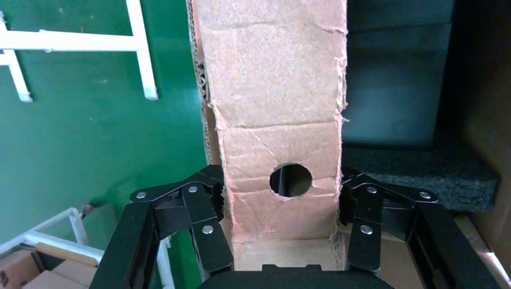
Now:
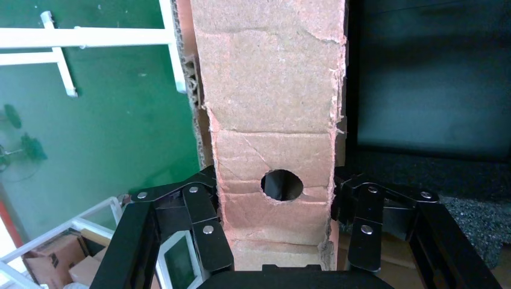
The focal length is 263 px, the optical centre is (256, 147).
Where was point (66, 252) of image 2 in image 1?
[17, 269]
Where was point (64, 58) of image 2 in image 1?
[18, 61]
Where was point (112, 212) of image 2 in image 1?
[71, 224]
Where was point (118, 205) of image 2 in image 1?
[78, 216]
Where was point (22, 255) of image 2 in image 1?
out of view
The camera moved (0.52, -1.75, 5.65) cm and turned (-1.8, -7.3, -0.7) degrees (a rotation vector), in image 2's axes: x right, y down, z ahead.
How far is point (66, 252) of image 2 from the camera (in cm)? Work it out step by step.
Same point in image 1: (17, 269)
Lens distortion: small
Without the rotation = (17, 269) rotated by (1.8, 7.3, 0.7) degrees = (73, 246)
Parallax in x = 73 - 66 = 7 px, too small to triangulate
Estimated depth ≈ 138.3 cm
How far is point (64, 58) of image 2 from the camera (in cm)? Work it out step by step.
Same point in image 1: (18, 61)
Lens distortion: small
Without the rotation = (18, 61) rotated by (1.8, 7.3, 0.7) degrees = (72, 58)
Parallax in x = 72 - 64 = 8 px, too small to triangulate
Estimated depth ≈ 170.6 cm
